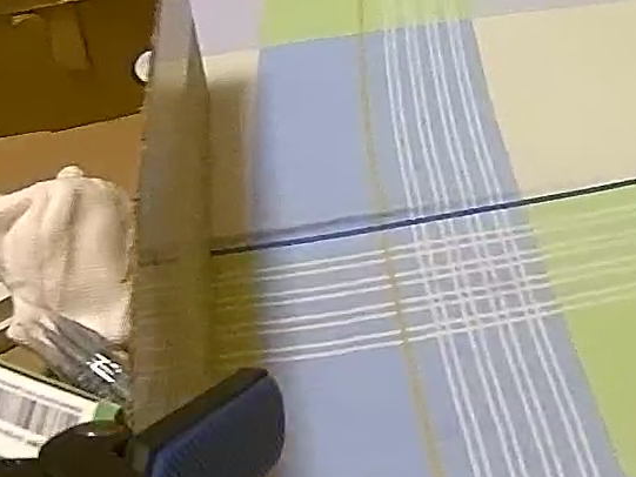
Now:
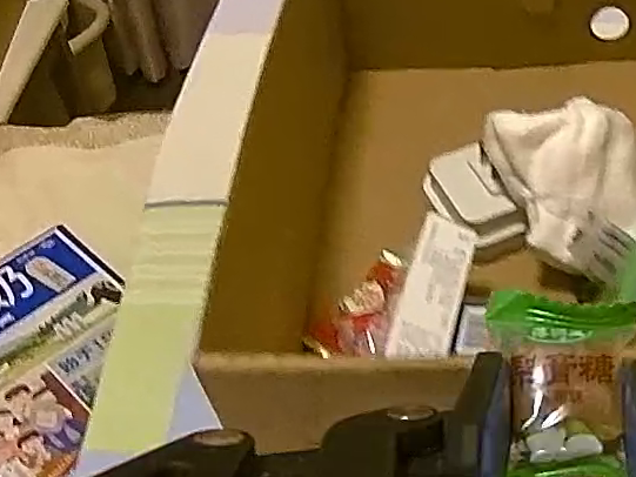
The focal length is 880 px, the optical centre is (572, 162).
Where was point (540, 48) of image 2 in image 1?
[91, 103]
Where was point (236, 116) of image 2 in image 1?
out of view
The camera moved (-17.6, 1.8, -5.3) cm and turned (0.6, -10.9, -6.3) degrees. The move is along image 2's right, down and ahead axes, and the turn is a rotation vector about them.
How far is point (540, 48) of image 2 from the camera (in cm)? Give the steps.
Same point in image 1: (91, 103)
Lens distortion: too large to triangulate
Depth by eye ≈ 58.4 cm
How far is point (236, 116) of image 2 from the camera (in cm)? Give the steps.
Same point in image 1: out of view, so can't triangulate
Depth by eye ≈ 54.9 cm
